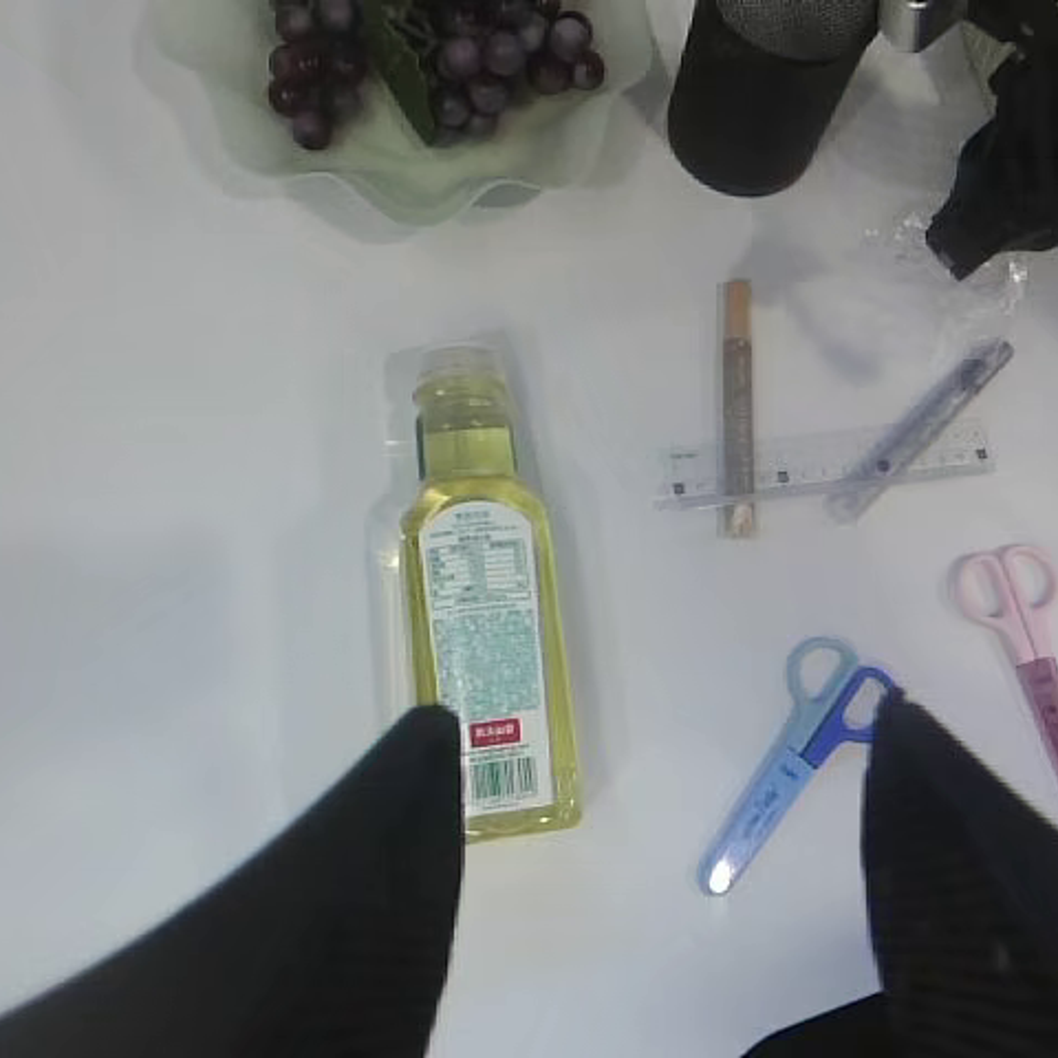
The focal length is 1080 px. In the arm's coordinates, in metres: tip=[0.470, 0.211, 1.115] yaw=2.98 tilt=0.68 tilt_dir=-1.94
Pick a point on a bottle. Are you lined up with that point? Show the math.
Bottle: at (481, 578)
Spot straight below the gripper: (524, 810)
Offset right in the image ≈ -0.020 m
Offset up in the image ≈ 0.085 m
Image right, in the arm's axes = (cos(yaw), sin(yaw)) = (cos(2.98), sin(2.98)) = (-0.987, 0.161)
Image up, in the arm's axes = (-sin(yaw), cos(yaw)) = (-0.161, -0.987)
Move = offset right × image right + offset up × image up = -0.020 × (-0.987, 0.161) + 0.085 × (-0.161, -0.987) = (0.006, -0.087) m
Goal = tip + move = (0.470, 0.211) + (0.006, -0.087) = (0.476, 0.124) m
Length of the move = √(0.006² + (-0.087)²) = 0.087 m
Lined up (within 0.02 m)? 0.087 ≥ 0.02, so no
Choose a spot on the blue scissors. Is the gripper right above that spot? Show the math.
Blue scissors: at (818, 728)
Spot straight below the gripper: (524, 810)
Offset right in the image ≈ 0.130 m
Offset up in the image ≈ 0.037 m
Image right, in the arm's axes = (cos(yaw), sin(yaw)) = (cos(2.98), sin(2.98)) = (-0.987, 0.161)
Image up, in the arm's axes = (-sin(yaw), cos(yaw)) = (-0.161, -0.987)
Move = offset right × image right + offset up × image up = 0.130 × (-0.987, 0.161) + 0.037 × (-0.161, -0.987) = (-0.134, -0.016) m
Goal = tip + move = (0.470, 0.211) + (-0.134, -0.016) = (0.336, 0.195) m
Length of the move = √((-0.134)² + (-0.016)²) = 0.135 m
Lined up (within 0.02 m)? 0.135 ≥ 0.02, so no
